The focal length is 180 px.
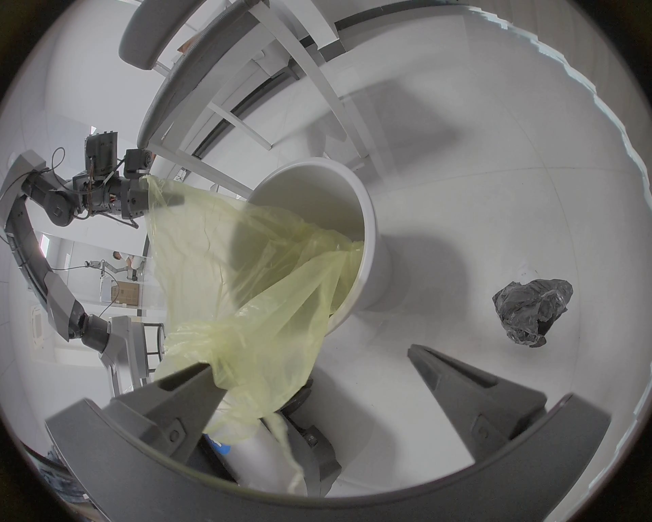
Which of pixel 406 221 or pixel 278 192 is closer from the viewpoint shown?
pixel 278 192

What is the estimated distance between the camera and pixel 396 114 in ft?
1.340

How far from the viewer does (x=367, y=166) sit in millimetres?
430

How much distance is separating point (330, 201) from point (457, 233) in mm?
259

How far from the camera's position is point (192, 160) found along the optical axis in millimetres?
321

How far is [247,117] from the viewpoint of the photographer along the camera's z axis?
97.9 cm

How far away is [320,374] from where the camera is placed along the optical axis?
1.290 ft

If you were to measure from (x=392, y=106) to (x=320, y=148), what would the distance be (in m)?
0.271

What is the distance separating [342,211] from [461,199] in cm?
25.8

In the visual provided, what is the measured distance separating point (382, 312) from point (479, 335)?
19.8cm

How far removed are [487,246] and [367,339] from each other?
30.8 centimetres

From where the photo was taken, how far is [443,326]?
11.20 inches

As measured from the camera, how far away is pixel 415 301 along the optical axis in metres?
0.322

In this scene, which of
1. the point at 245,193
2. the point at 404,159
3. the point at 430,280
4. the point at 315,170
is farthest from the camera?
the point at 245,193

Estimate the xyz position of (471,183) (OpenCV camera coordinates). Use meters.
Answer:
(0.314, -0.169, 0.291)

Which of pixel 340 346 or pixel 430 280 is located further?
pixel 340 346

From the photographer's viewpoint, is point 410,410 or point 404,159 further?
point 404,159

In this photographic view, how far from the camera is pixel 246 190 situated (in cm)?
46.6

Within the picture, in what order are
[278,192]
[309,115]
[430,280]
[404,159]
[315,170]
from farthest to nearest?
[309,115] → [404,159] → [430,280] → [278,192] → [315,170]

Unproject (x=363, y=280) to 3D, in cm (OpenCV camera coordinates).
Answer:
(3.1, 1.6, 14.1)

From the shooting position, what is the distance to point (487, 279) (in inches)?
10.06

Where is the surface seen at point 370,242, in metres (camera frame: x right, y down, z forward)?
(0.038, -0.016, 0.144)

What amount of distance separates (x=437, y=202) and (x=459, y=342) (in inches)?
11.28
